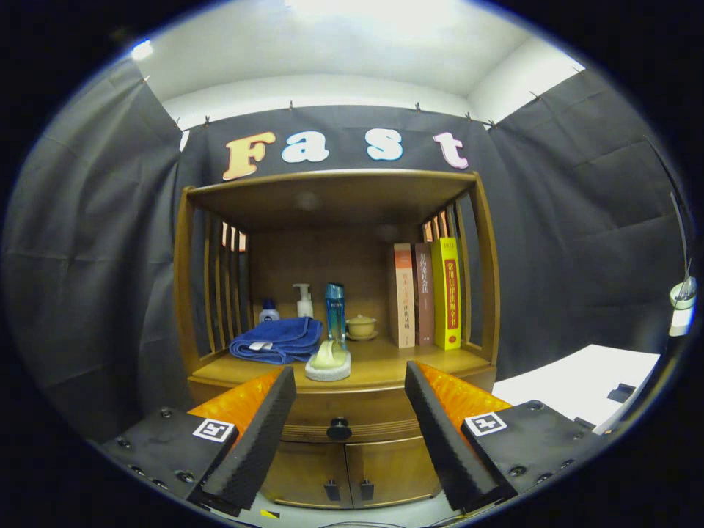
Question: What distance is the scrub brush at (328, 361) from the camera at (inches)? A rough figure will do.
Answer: 15

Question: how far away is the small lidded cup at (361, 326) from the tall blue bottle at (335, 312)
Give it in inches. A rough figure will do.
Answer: 4

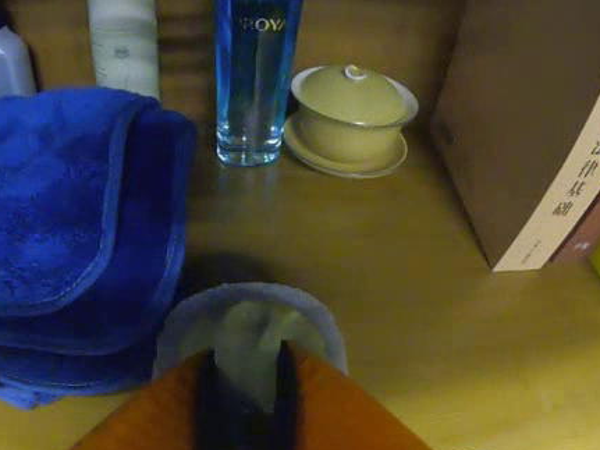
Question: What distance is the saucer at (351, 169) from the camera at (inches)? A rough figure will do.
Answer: 13

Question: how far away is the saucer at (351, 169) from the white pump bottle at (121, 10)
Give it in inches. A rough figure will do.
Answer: 8

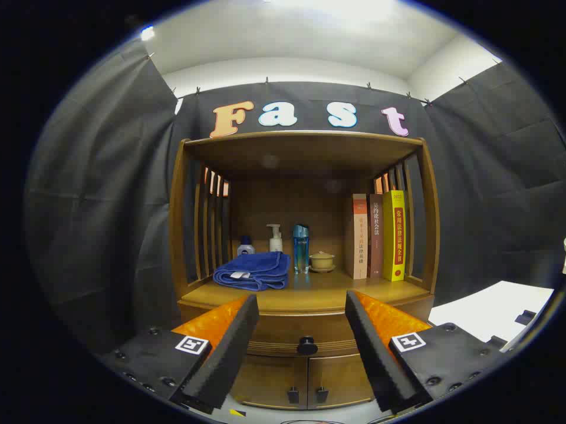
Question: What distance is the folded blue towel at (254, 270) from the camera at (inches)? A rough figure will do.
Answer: 19

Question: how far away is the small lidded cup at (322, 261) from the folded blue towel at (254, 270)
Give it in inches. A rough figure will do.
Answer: 10

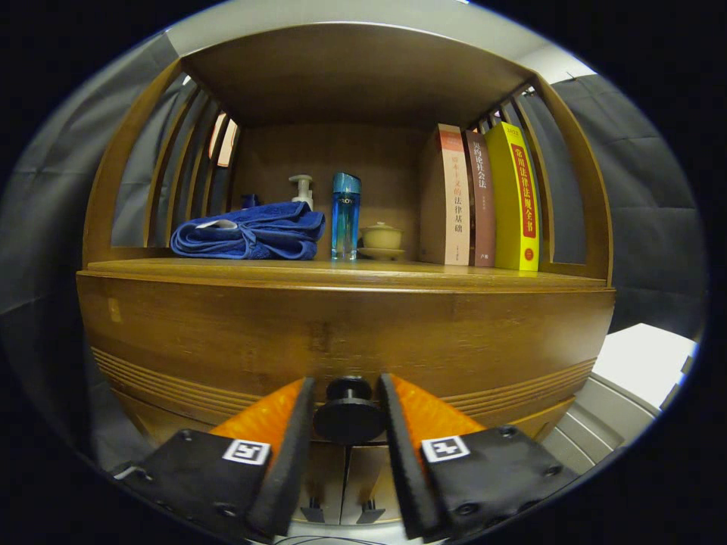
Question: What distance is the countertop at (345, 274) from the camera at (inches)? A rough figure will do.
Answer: 6

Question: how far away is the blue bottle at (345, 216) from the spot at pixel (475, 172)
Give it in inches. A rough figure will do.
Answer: 11

